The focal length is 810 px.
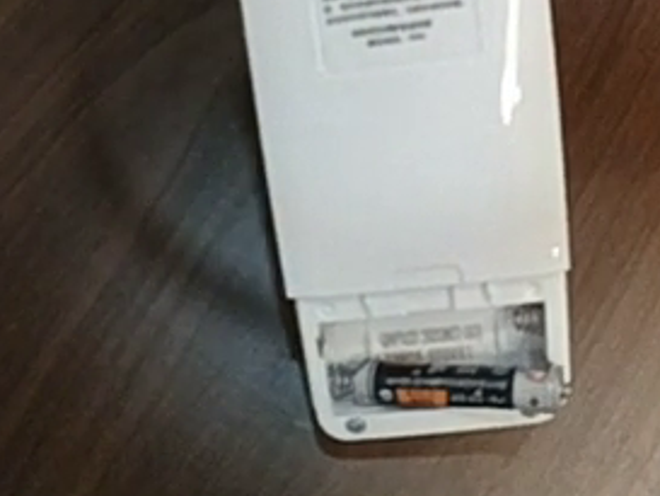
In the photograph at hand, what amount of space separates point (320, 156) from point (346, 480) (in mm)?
80

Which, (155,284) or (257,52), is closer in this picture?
(257,52)

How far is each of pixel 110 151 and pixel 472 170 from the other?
10.3 centimetres

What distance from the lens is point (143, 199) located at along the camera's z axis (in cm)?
20.0

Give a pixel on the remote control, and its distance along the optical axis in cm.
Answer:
(404, 76), 13.8 cm

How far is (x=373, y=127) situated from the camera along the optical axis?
14.1 centimetres

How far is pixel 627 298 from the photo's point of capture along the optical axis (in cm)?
19.6

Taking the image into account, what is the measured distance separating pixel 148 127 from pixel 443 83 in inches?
3.74

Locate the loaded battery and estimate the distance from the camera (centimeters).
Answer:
(450, 390), 15.7 centimeters

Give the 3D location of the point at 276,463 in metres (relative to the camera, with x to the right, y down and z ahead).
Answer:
(-0.012, 0.050, 0.184)

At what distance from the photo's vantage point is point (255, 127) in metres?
0.21

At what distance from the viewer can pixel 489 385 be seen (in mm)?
156

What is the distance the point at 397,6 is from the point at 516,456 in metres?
0.11

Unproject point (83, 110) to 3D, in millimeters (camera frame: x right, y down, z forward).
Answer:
(-65, -35, 206)

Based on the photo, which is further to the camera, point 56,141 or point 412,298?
point 56,141

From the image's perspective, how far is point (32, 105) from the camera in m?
0.21

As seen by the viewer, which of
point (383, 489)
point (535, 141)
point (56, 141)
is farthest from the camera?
point (56, 141)

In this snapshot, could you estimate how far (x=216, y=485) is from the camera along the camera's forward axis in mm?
182

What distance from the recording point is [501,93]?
137 mm
